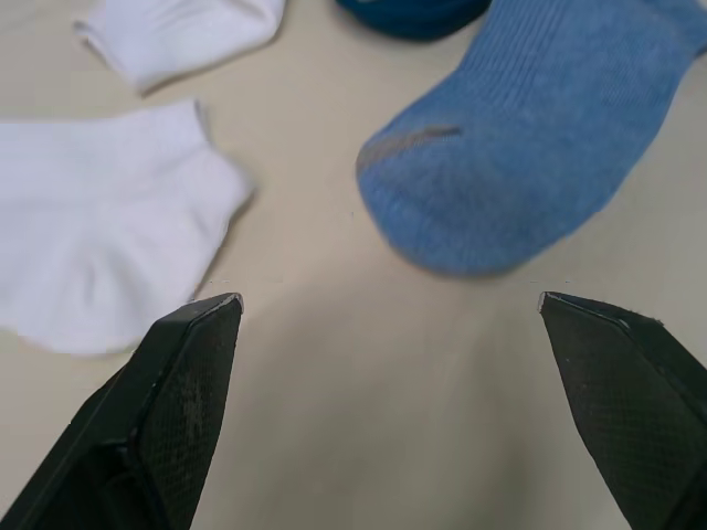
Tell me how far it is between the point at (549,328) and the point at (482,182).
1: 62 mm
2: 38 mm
1: 62 mm
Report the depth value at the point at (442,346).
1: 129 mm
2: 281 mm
1: 129 mm
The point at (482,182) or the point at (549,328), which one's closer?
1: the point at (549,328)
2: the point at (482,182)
1: the point at (549,328)
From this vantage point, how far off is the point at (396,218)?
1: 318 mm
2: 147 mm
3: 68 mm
2: 147 mm
